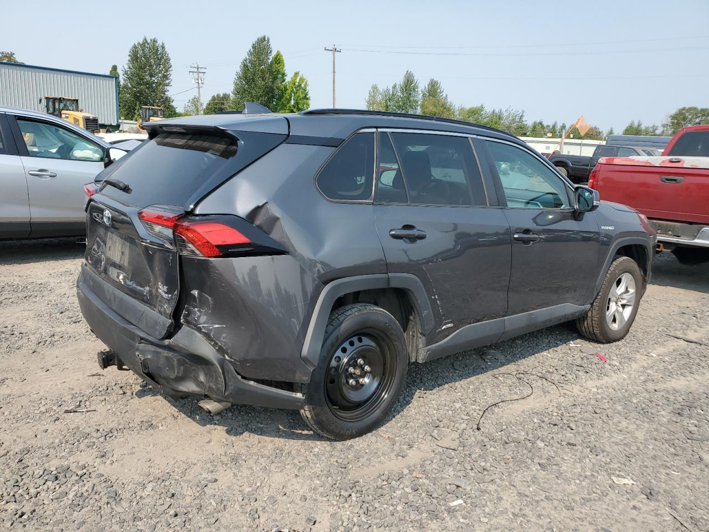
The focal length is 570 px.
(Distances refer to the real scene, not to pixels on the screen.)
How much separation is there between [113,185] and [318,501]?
7.07 ft

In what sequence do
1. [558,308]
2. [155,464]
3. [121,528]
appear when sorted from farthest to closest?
[558,308], [155,464], [121,528]

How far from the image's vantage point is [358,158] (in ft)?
10.6

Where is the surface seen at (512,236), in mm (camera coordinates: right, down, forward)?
(1071, -201, 3842)

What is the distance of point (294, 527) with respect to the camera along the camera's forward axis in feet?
8.47

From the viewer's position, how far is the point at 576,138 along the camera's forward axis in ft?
244

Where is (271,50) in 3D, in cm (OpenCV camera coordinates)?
(-1103, -2846, 7475)

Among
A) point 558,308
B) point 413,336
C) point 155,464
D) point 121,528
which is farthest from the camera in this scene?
point 558,308

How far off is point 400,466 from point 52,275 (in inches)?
198

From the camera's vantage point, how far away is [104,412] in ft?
11.4

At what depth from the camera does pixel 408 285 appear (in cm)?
325

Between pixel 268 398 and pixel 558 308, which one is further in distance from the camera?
pixel 558 308

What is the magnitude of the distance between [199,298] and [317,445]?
3.76 ft

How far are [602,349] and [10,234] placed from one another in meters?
6.61

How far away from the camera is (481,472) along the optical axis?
10.1 feet

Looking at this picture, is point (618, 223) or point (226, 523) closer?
point (226, 523)

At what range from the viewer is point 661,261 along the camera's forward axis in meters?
9.32

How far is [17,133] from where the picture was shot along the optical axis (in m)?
6.74

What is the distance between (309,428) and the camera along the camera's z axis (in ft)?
11.2

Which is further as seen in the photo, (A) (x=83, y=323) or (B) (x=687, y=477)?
(A) (x=83, y=323)

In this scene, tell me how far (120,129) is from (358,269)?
51110 mm

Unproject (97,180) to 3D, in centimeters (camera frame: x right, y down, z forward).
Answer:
(-176, -58, 386)

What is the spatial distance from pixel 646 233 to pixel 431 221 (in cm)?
288
